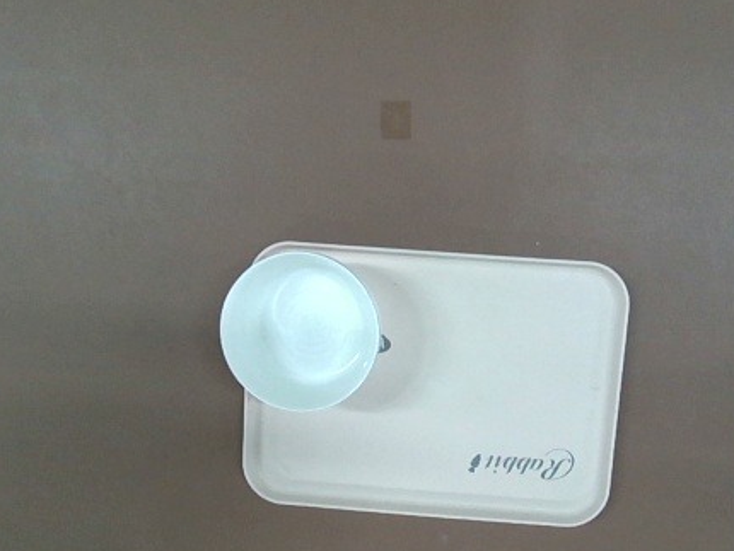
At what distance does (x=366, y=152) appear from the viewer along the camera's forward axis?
1.764 ft

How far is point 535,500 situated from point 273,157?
1.161 ft

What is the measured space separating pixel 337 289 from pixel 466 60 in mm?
205

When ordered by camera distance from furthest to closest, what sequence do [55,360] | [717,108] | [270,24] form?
1. [55,360]
2. [270,24]
3. [717,108]

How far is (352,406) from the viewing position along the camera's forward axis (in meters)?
0.55

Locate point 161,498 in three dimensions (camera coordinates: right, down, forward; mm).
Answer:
(-178, 195, 577)

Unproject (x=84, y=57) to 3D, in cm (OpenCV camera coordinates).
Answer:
(-22.5, -17.4, 56.5)

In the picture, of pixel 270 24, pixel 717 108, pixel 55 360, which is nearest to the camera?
pixel 717 108

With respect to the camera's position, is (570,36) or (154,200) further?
(154,200)

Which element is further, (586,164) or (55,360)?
(55,360)

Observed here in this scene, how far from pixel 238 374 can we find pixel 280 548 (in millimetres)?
177

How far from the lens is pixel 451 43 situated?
524mm

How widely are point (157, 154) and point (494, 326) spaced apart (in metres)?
0.31

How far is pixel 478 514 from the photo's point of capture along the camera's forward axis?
1.760ft

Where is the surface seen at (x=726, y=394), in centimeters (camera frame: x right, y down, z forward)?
(29.2, 9.6, 50.6)

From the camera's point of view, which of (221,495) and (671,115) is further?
(221,495)

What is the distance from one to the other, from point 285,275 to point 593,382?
25.9cm

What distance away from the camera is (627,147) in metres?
0.51

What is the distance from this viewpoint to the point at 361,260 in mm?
540

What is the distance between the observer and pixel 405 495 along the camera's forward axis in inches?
21.45

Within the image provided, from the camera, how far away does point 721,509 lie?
51.1 centimetres

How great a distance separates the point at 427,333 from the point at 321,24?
0.842ft

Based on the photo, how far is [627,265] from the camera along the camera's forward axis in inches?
20.20
